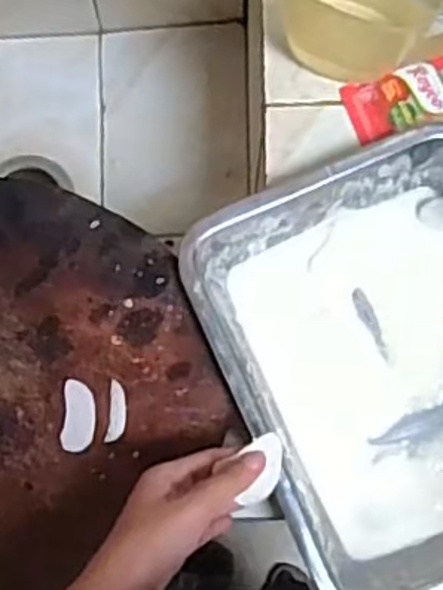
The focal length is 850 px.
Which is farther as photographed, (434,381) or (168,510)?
(434,381)

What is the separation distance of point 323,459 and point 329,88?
0.268 metres

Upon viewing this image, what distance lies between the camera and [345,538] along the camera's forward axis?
560 mm

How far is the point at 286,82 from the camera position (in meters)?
0.656

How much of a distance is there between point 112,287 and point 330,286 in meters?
0.153

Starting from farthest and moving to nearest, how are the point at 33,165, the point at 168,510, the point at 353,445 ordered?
1. the point at 33,165
2. the point at 353,445
3. the point at 168,510

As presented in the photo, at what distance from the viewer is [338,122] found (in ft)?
2.114

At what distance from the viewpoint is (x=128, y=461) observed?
555mm

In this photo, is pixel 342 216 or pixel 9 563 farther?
pixel 342 216

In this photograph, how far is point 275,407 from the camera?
0.571 m

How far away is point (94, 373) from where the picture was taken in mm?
572

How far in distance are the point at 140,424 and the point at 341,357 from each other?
0.482ft

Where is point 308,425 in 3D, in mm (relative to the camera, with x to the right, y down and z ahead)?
(59, 90, 580)

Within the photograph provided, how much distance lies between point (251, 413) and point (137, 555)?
0.481 ft

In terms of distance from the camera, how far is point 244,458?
0.498 m

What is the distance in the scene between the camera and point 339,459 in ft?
1.891

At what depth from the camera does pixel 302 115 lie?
646 mm

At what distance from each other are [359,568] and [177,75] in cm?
58.9

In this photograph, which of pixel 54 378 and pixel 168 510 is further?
pixel 54 378

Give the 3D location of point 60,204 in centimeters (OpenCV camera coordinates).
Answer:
(-11.3, -6.3, 59.9)

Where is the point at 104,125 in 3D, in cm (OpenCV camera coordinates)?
(-12.8, -18.2, 94.7)

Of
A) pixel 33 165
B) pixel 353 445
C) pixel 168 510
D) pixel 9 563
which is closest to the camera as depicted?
pixel 168 510

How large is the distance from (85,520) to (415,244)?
11.69 inches
